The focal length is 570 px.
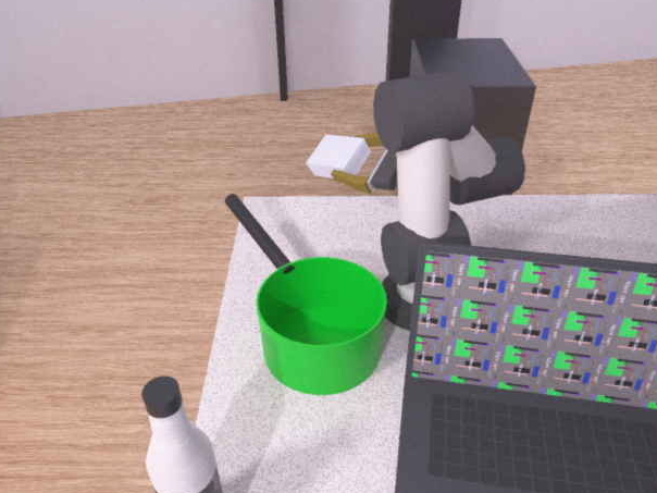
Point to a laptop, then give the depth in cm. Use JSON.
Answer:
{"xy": [534, 381], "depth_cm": 71.0}

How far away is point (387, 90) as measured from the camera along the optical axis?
2.267ft

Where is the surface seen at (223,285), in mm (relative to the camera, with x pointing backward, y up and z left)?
(-1978, -135, 362)

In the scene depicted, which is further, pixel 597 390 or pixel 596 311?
pixel 597 390

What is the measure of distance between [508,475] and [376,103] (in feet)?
1.523

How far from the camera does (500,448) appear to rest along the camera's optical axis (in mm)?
666

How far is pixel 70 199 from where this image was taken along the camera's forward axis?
2412 millimetres

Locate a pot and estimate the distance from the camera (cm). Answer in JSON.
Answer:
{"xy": [315, 317], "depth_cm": 85.0}

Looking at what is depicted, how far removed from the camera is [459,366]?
71.8cm

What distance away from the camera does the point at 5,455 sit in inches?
57.87

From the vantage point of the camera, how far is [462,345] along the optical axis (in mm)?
702

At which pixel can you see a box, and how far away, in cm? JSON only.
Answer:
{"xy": [338, 156], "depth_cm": 101.4}

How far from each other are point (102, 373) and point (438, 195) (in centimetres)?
131.3

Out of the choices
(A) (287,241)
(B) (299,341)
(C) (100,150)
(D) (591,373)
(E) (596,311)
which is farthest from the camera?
(C) (100,150)

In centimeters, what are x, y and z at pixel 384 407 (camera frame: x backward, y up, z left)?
(-72.9, -20.4, -7.1)

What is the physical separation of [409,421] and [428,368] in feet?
0.235

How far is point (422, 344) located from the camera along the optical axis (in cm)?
71.1

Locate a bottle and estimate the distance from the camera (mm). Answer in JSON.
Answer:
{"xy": [178, 451], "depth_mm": 491}

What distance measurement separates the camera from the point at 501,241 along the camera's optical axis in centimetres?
99.8

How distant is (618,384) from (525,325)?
0.138 meters

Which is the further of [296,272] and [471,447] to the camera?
[296,272]
